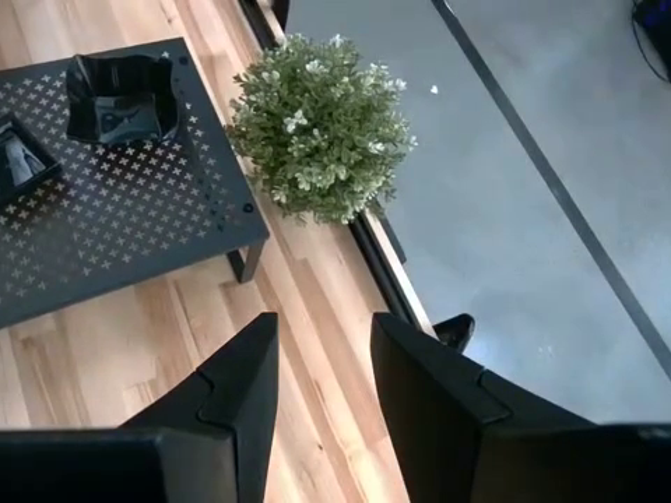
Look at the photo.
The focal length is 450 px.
* **estimated width of the potted plant at pixel [318, 130]:** 0.19 m
* **estimated depth of the potted plant at pixel [318, 130]:** 0.41 m
